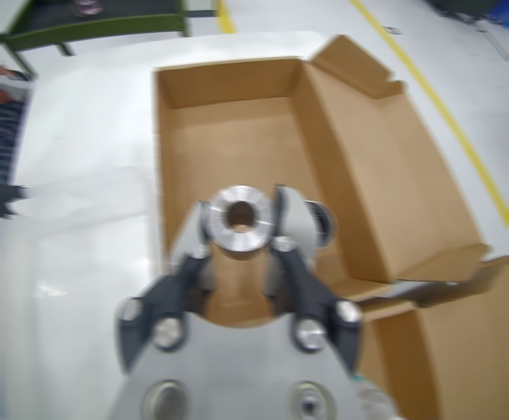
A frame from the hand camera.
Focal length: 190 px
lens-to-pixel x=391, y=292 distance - 7.1in
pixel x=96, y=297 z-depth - 8.7in
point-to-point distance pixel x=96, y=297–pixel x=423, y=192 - 20.1in
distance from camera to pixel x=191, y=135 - 11.6in
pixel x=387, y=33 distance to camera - 62.3in
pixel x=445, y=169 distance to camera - 12.1in
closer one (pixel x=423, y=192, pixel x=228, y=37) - pixel x=423, y=192
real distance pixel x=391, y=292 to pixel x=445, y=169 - 11.2in
